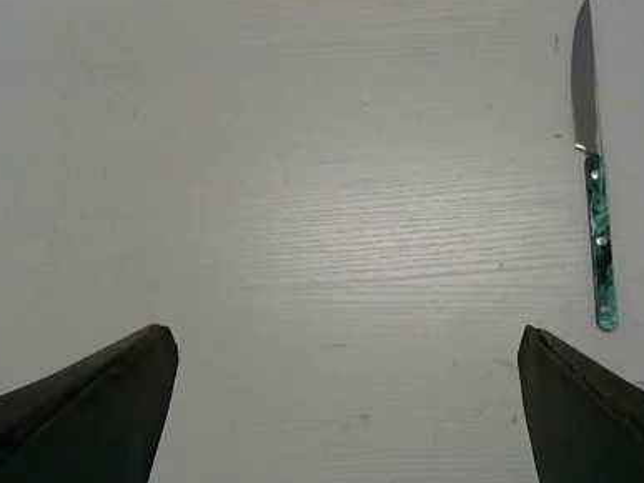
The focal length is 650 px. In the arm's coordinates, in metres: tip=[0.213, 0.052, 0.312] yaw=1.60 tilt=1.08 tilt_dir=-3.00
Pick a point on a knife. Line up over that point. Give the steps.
Knife: at (584, 85)
Spot straight below the gripper: (453, 374)
Offset right in the picture ~ 0.095 m
Offset up in the picture ~ 0.198 m
Picture right, in the arm's axes = (cos(yaw), sin(yaw)) = (cos(1.60), sin(1.60)) = (-0.029, 1.000)
Picture up, in the arm's axes = (-sin(yaw), cos(yaw)) = (-1.000, -0.029)
Move = offset right * picture right + offset up * picture up = 0.095 * (-0.029, 1.000) + 0.198 * (-1.000, -0.029) = (-0.201, 0.089) m
Target = tip + move = (0.213, 0.052) + (-0.201, 0.089) = (0.012, 0.141) m
Length of the move = sqrt((-0.201)**2 + 0.089**2) = 0.220 m
Already lined up (within 0.02 m)? 0.220 >= 0.02, so no
